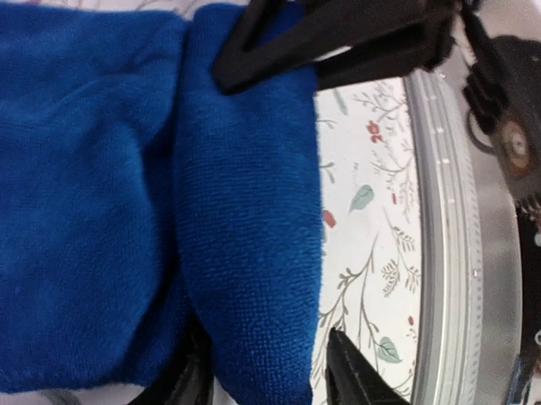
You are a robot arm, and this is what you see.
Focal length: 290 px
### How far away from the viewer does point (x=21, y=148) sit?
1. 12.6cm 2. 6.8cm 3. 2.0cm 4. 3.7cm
2

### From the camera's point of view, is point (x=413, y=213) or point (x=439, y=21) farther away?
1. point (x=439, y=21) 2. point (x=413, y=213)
2

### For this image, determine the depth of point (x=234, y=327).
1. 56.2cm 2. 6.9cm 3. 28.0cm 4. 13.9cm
2

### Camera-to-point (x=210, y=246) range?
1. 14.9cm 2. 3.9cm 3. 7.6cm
3

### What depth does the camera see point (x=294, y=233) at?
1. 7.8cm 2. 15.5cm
1

